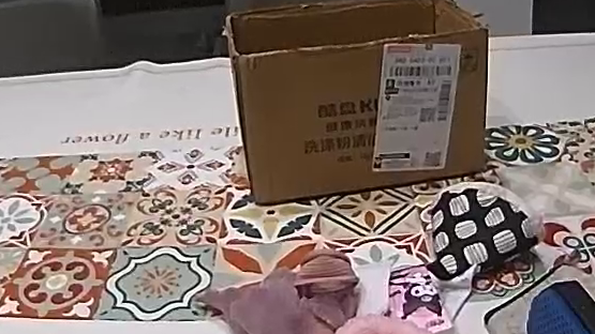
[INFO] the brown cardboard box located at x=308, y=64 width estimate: 227 mm
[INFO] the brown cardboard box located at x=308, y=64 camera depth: 559 mm
